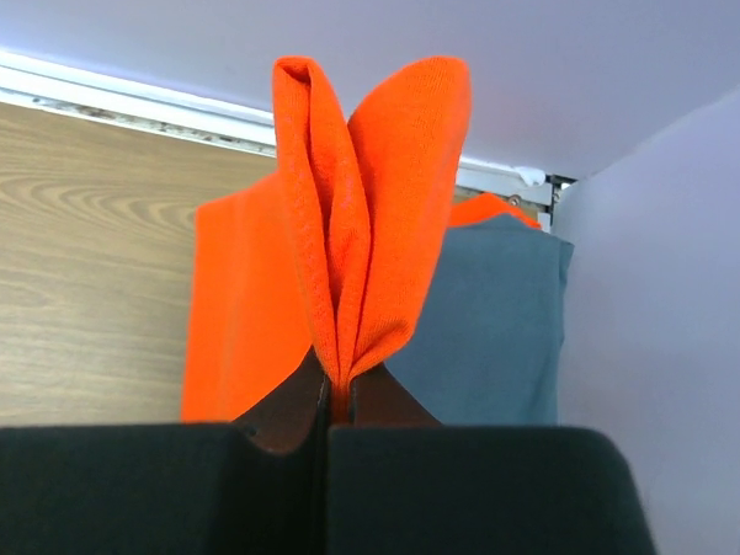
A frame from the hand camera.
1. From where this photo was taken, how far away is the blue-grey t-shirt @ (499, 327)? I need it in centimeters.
34.7 cm
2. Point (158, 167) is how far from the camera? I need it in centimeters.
36.0 cm
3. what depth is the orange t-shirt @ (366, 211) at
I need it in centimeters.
11.4 cm
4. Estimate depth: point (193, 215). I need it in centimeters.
35.9 cm
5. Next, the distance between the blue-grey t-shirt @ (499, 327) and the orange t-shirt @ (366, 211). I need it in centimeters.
25.6 cm
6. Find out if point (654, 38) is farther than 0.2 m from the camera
Yes
